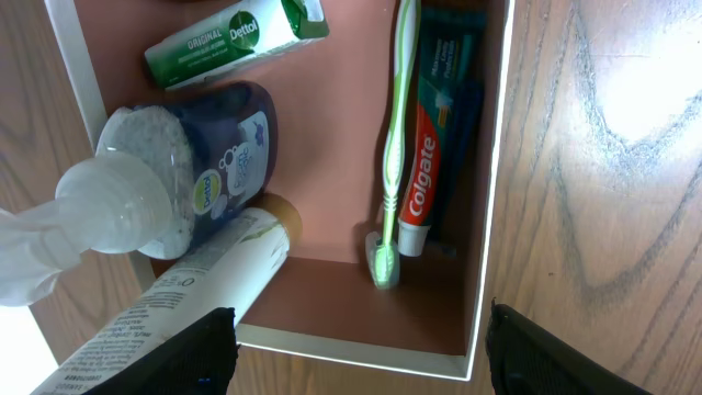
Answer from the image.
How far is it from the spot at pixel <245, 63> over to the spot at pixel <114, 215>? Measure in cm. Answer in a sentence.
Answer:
A string stretched from the spot at pixel <245, 63> to the spot at pixel <114, 215> would measure 9.6 centimetres.
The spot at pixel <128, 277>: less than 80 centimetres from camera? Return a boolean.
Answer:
True
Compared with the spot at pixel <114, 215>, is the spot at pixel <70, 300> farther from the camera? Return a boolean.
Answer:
True
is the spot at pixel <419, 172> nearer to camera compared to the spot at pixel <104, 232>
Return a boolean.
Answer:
False
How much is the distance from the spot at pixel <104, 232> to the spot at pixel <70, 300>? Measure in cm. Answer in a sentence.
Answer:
From the spot at pixel <104, 232> to the spot at pixel <70, 300> it is 34.0 centimetres.
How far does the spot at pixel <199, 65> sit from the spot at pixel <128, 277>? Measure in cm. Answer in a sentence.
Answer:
The spot at pixel <199, 65> lies at a distance from the spot at pixel <128, 277> of about 26.4 centimetres.
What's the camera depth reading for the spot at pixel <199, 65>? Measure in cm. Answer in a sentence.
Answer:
The distance from the camera to the spot at pixel <199, 65> comes out to 18.1 centimetres.
